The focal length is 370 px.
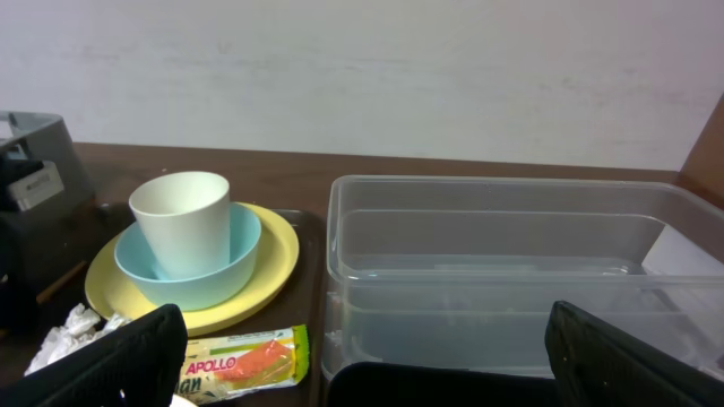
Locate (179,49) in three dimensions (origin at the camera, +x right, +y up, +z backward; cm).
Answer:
(-26.4, 22.5, -53.6)

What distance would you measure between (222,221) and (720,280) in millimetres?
356

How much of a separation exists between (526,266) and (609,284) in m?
0.159

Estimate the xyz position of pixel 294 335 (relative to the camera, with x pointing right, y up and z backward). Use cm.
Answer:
(-4.9, -10.2, -28.1)

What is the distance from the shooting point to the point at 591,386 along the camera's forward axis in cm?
7.5

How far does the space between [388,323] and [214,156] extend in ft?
1.488

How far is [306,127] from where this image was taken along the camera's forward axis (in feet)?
1.951

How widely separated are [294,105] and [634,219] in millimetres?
464

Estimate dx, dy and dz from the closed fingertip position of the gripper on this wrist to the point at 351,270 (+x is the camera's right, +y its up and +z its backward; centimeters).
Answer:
(-0.4, -0.7, -12.7)

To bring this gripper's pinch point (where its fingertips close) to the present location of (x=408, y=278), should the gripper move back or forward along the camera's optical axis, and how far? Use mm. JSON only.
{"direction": "forward", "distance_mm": 121}

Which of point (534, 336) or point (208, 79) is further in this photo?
point (208, 79)

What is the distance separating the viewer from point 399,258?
0.377 m

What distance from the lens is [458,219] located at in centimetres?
35.2

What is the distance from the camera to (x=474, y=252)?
38.3 cm

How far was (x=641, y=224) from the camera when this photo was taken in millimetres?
367

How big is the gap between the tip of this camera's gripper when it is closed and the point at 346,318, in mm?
153

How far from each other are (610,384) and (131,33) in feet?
2.149

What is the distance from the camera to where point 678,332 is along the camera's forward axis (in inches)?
10.62

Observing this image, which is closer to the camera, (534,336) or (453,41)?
(534,336)

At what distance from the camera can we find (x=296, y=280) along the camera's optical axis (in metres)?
0.345

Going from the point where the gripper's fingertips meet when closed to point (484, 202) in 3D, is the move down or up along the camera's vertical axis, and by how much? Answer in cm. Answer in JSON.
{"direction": "up", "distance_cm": 3.4}

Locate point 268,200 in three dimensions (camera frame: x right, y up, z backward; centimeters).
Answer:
(-11.7, 0.2, -47.8)

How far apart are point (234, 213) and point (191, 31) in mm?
337

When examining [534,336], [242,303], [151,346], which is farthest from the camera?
[242,303]

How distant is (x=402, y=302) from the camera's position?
0.227 m

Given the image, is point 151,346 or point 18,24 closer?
point 151,346

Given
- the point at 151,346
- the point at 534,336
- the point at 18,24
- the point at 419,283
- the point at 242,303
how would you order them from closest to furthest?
the point at 151,346
the point at 419,283
the point at 534,336
the point at 242,303
the point at 18,24
